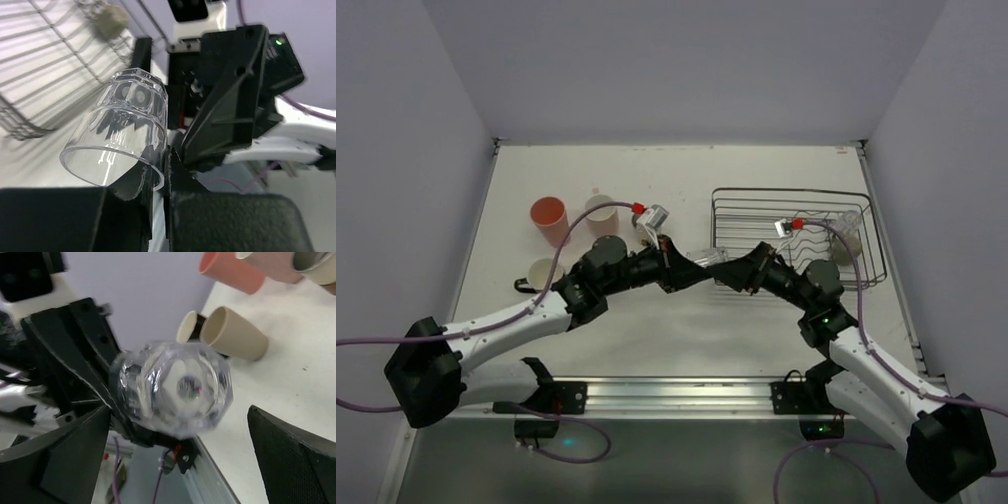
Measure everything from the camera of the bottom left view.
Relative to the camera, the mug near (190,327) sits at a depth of 48.4 centimetres.
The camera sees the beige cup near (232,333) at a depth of 37.7 centimetres.
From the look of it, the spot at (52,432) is 9.9 centimetres from the camera.
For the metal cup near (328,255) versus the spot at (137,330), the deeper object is the spot at (137,330).
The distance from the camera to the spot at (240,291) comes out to 56.7 centimetres.
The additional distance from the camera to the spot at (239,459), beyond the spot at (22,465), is 32.2 centimetres.
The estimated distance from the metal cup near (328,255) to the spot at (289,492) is 28.1 centimetres.
